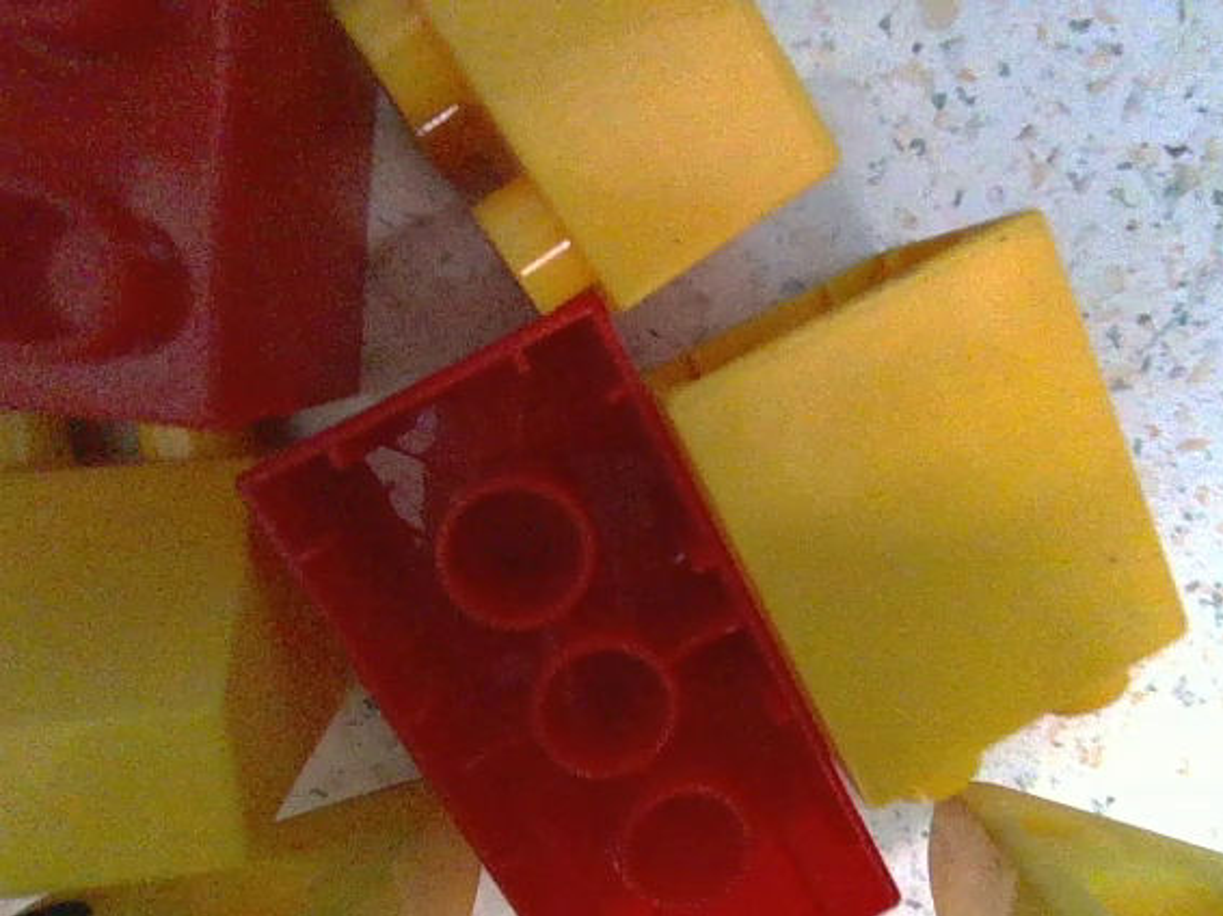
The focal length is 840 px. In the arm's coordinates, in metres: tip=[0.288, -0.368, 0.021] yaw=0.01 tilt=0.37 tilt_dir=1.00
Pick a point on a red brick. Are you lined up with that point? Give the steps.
Red brick: at (573, 692)
Going straight down, the gripper lands at: (702, 826)
Offset right in the image ≈ -0.015 m
Offset up in the image ≈ 0.021 m
Image right, in the arm's axes = (cos(yaw), sin(yaw)) = (cos(0.01), sin(0.01)) = (1.000, 0.010)
Image up, in the arm's axes = (-sin(yaw), cos(yaw)) = (-0.010, 1.000)
Move = offset right × image right + offset up × image up = -0.015 × (1.000, 0.010) + 0.021 × (-0.010, 1.000) = (-0.015, 0.021) m
Target = tip + move = (0.288, -0.368) + (-0.015, 0.021) = (0.273, -0.347) m
Length of the move = √((-0.015)² + 0.021²) = 0.026 m
Lined up (within 0.02 m)? 0.026 ≥ 0.02, so no
